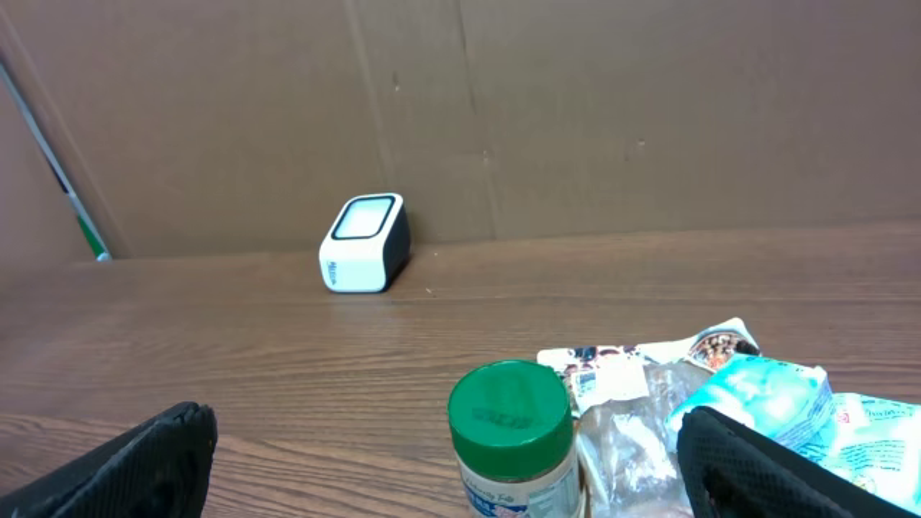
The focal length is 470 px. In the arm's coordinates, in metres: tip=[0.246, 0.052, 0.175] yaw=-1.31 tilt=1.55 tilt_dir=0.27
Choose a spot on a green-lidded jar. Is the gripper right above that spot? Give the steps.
Green-lidded jar: pixel (507, 433)
Where the gripper would land: below the picture
Offset right in the picture ≈ 0.006 m
Offset up in the picture ≈ 0.097 m
Picture right, in the arm's axes = (cos(yaw), sin(yaw)) = (cos(-1.31), sin(-1.31)) = (0.258, -0.966)
Picture up, in the arm's axes = (-sin(yaw), cos(yaw)) = (0.966, 0.258)
Move = offset right × picture right + offset up × picture up = 0.006 × (0.258, -0.966) + 0.097 × (0.966, 0.258) = (0.095, 0.019) m
Target = tip + move = (0.246, 0.052) + (0.095, 0.019) = (0.341, 0.071) m
Length of the move = √(0.095² + 0.019²) = 0.097 m
Lined up (within 0.02 m)? 0.097 ≥ 0.02, so no
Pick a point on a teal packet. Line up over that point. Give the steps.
Teal packet: pixel (770, 396)
Where the gripper would land: below the picture
Offset right in the picture ≈ 0.141 m
Offset up in the picture ≈ 0.113 m
Picture right, in the arm's axes = (cos(yaw), sin(yaw)) = (cos(-1.31), sin(-1.31)) = (0.258, -0.966)
Picture up, in the arm's axes = (-sin(yaw), cos(yaw)) = (0.966, 0.258)
Move = offset right × picture right + offset up × picture up = 0.141 × (0.258, -0.966) + 0.113 × (0.966, 0.258) = (0.146, -0.107) m
Target = tip + move = (0.246, 0.052) + (0.146, -0.107) = (0.392, -0.055) m
Length of the move = √(0.146² + (-0.107)²) = 0.181 m
Lined up already (within 0.02 m)? 0.181 ≥ 0.02, so no
